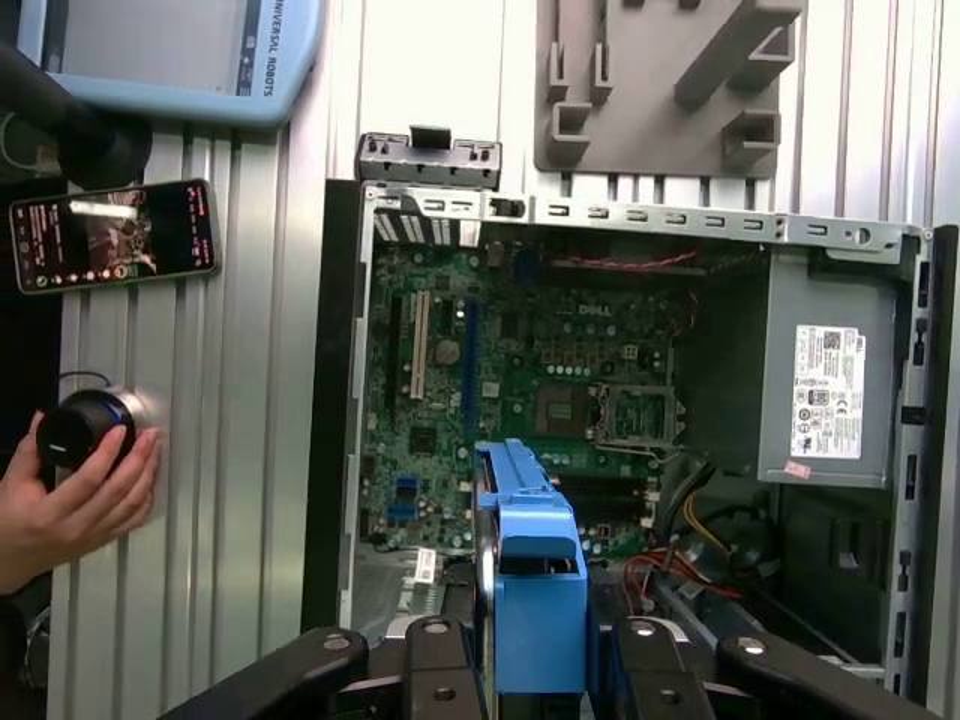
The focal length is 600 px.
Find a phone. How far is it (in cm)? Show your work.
Location: (117, 236)
Opposite edges: (109, 191), (120, 282)
Size in the image = sqrt((120 - 109)^2 + (282 - 191)^2) = 92 px
Real size ≈ 7.5 cm
Depth = focal length * real size / size in the image = 600 * 7.5 / 92 = 48.9 cm
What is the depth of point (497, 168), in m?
0.36
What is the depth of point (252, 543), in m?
0.49
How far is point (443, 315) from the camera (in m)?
0.48
